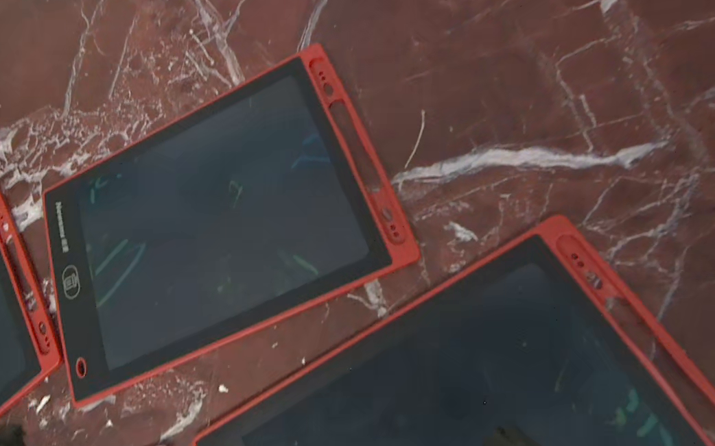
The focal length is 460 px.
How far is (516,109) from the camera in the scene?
276mm

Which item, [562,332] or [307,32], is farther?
[307,32]

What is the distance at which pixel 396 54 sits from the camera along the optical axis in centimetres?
29.2

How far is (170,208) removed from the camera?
0.282 metres

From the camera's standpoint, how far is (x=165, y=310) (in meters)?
0.268

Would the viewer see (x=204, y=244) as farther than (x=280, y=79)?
No

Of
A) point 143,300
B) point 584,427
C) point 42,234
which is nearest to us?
point 584,427

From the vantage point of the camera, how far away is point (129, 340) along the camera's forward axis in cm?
26.6

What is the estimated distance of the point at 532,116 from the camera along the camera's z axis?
10.79 inches

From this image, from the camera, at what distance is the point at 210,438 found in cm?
24.9

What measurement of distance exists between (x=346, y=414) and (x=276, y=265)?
0.265ft

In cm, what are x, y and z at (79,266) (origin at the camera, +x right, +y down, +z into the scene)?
(-18.5, 2.9, 28.0)

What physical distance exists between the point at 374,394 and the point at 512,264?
92mm

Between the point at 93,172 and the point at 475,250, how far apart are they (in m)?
0.250

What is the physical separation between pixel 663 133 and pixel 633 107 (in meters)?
0.018

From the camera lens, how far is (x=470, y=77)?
283 mm

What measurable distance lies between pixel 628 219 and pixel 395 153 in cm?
11.3

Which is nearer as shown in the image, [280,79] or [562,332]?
[562,332]

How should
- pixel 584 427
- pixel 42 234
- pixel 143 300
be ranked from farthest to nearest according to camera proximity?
pixel 42 234 → pixel 143 300 → pixel 584 427

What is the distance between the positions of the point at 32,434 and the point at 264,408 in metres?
0.155

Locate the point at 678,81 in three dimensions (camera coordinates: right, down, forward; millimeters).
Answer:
(156, -68, 270)

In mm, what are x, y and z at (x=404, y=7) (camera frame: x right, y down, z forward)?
(28, -128, 298)

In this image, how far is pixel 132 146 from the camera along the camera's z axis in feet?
0.970
